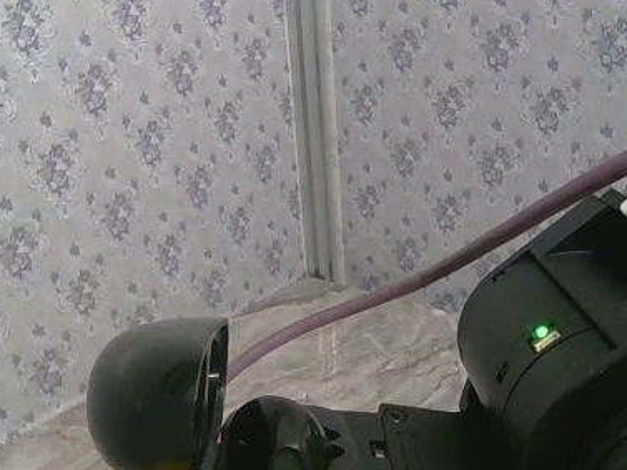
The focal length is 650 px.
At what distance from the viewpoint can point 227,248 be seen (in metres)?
0.818

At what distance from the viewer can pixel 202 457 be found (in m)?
0.077

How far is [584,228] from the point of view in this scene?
0.619ft

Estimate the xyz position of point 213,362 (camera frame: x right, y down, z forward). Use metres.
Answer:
(-0.013, 0.017, 0.086)

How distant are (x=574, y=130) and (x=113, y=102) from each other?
0.473 metres

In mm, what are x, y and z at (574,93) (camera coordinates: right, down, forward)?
(264, -142, 689)

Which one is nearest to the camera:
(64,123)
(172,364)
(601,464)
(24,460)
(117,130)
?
(172,364)

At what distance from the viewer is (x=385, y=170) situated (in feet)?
2.826

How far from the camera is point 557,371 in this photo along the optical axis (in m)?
0.155

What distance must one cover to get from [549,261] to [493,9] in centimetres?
59.2

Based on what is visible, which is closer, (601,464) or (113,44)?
(601,464)

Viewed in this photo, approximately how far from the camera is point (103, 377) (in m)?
0.080

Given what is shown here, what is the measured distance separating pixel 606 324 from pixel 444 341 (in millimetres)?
574

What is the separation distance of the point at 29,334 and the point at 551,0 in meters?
0.612

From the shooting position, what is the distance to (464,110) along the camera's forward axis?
768mm

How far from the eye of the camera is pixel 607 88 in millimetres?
669

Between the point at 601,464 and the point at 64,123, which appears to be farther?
the point at 64,123
